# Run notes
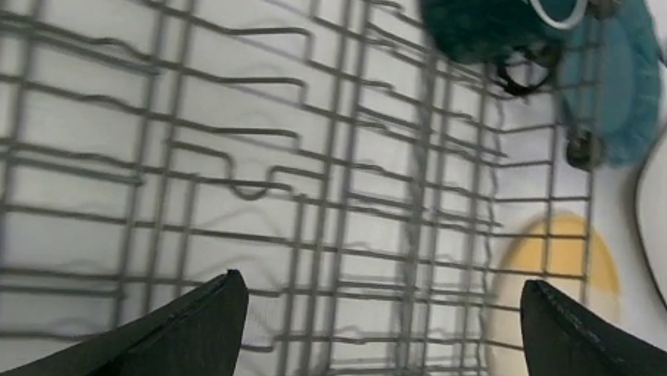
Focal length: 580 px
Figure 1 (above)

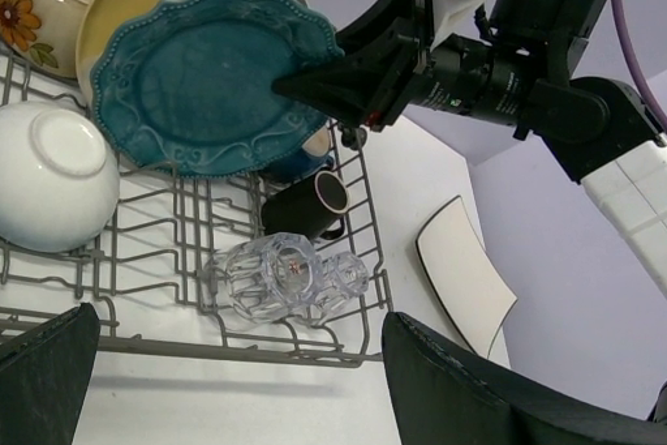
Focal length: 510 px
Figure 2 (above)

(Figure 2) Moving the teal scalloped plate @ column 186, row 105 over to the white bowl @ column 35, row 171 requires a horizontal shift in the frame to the left.
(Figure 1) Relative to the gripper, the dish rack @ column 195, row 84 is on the left.
